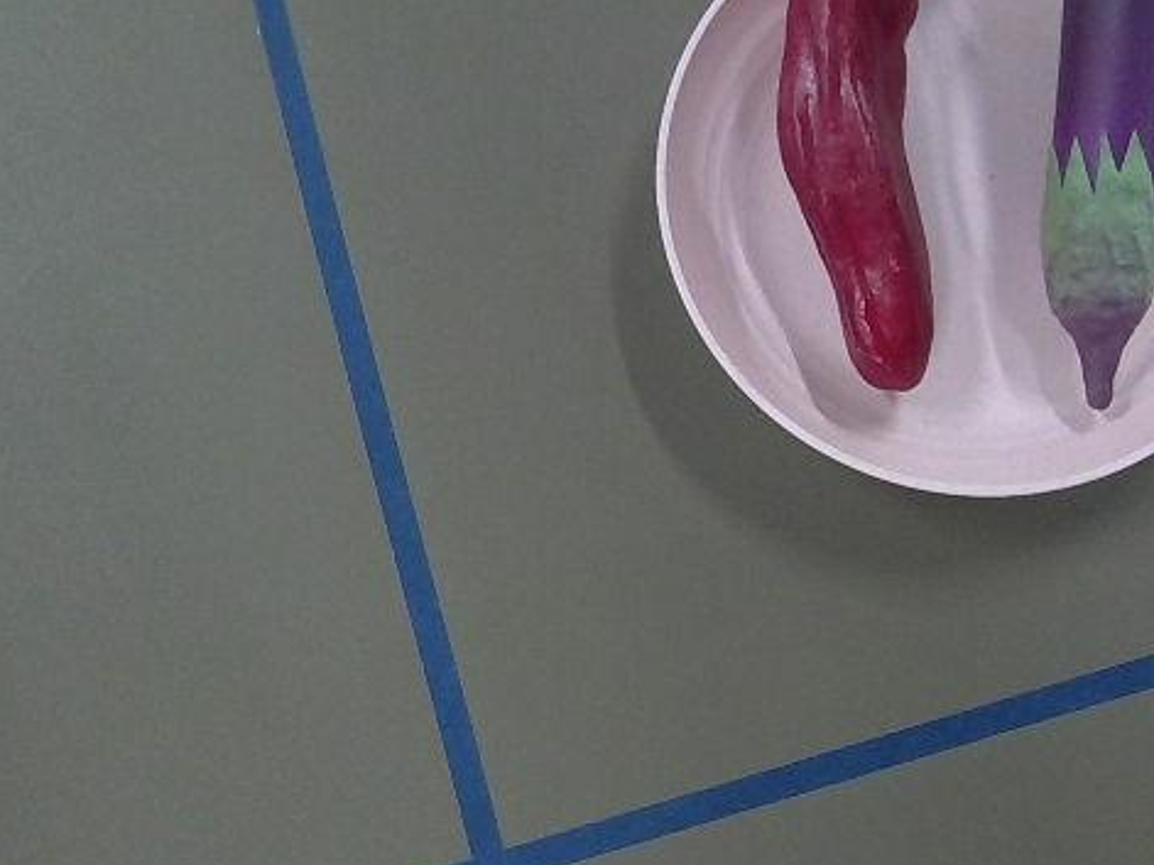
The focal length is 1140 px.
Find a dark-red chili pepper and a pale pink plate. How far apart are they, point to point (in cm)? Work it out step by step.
Dark-red chili pepper: at (851, 155), depth ≈ 33.6 cm
Pale pink plate: at (993, 219), depth ≈ 37.0 cm
Difference in the image plane ≈ 5.1 cm
Depth difference = 37.0 - 33.6 = 3.4 cm
Straight-line distance = sqrt(difference in the image plane^2 + depth difference^2) = sqrt(5.1^2 + 3.4^2) = 6.1 cm
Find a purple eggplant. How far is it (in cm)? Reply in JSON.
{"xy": [1128, 45], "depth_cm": 32.9}
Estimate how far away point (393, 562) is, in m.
0.365
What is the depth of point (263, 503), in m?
0.367
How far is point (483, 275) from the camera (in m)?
0.376
